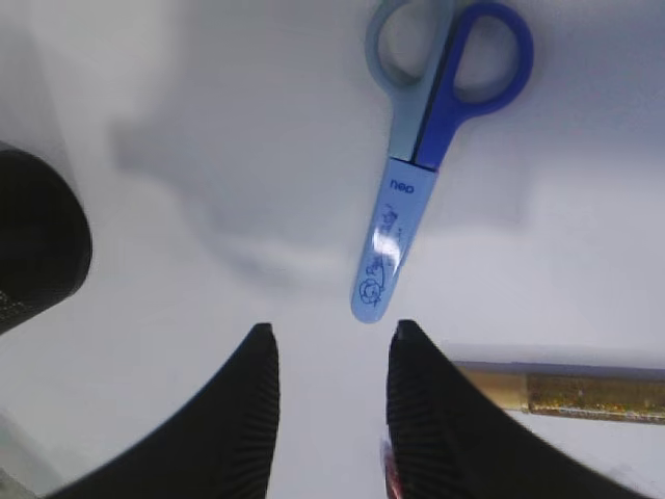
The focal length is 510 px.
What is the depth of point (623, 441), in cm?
19.0
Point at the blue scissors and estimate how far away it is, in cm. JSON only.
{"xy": [428, 109], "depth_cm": 17.2}
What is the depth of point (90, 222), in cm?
24.5
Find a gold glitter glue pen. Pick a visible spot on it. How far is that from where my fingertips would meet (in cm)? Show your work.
Where the fingertips would meet: pixel (329, 336), depth ~ 12.1 cm
Gold glitter glue pen: pixel (585, 397), depth ~ 17.8 cm
Forward = object depth - fingertip depth = 17.8 - 12.1 = 5.7 cm
Right of the fingertips ~ 8.8 cm
Down from the fingertips ~ 3.3 cm
Straight-line distance = sqrt(forward**2 + right**2 + down**2) = sqrt(5.7**2 + 8.8**2 + 3.3**2) = 11.0 cm
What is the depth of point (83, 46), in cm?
21.4
